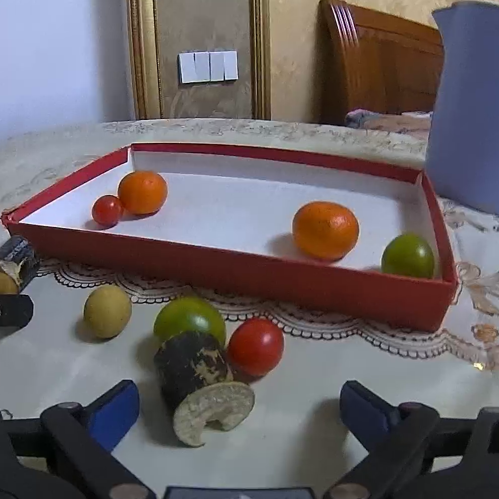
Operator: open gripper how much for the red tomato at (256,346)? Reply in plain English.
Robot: The red tomato at (256,346): about 2.5 cm.
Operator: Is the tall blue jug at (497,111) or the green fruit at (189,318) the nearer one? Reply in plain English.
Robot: The green fruit, I think.
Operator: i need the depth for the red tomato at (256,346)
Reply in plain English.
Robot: Roughly 16.7 cm.
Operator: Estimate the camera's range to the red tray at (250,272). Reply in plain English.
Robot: Somewhere near 20.7 cm.
